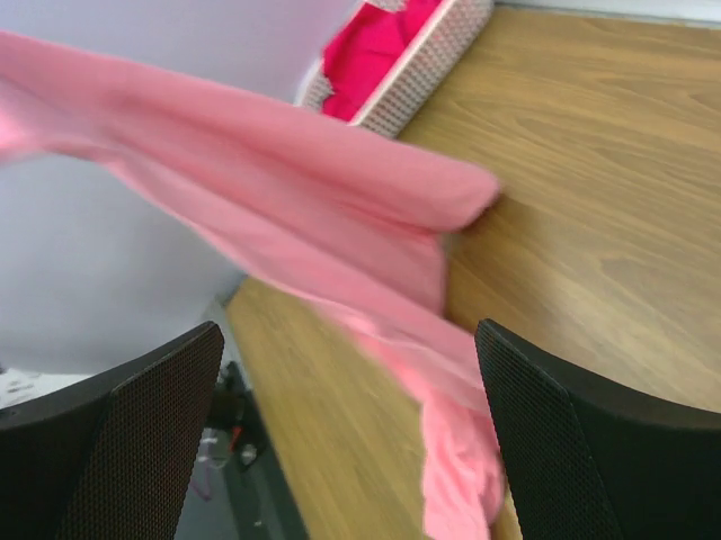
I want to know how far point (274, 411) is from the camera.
It's 66.9 cm away.
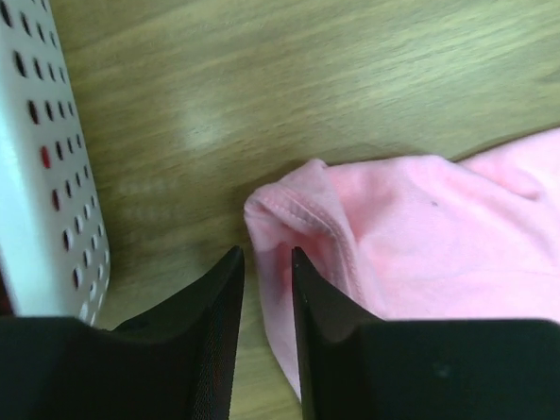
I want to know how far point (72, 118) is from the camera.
It's 12.6 cm away.
